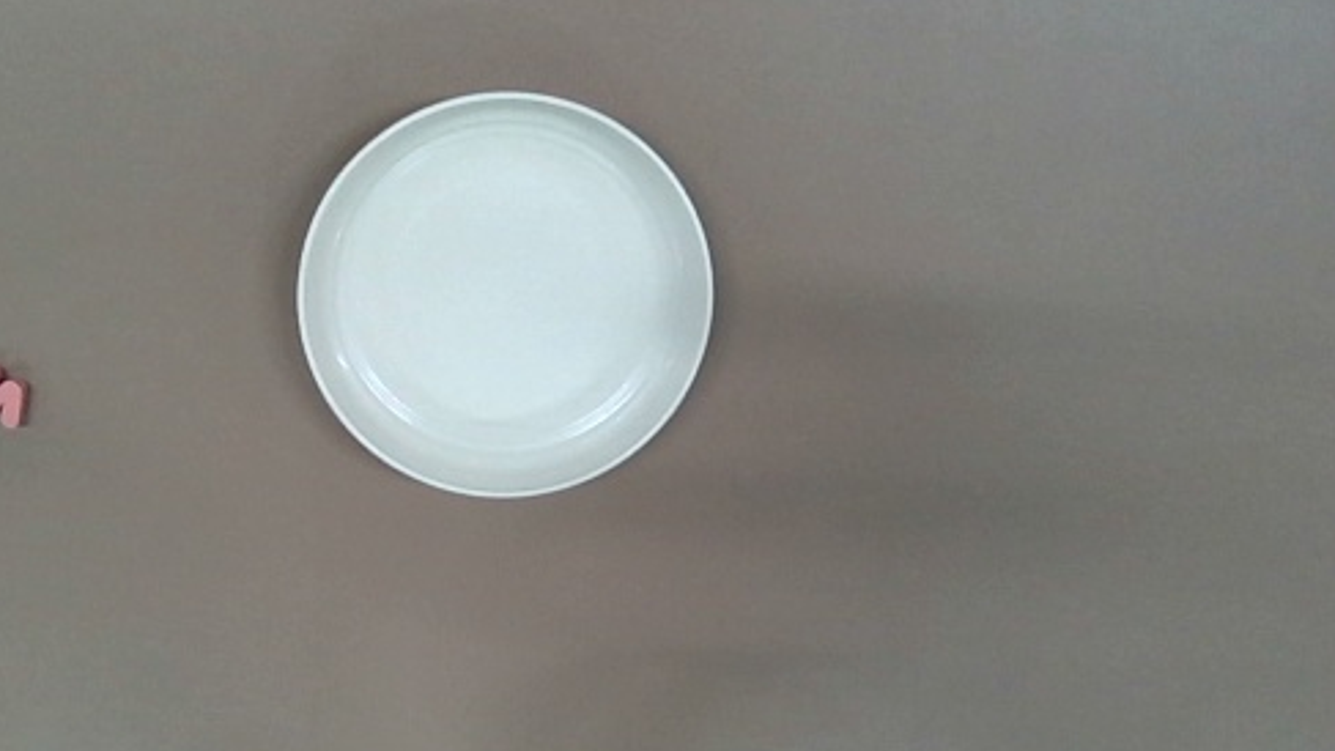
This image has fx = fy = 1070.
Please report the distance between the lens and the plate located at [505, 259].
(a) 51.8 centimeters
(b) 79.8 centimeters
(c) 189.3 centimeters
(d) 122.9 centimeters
(a)

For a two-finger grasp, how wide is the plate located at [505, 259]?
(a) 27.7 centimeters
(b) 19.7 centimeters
(b)

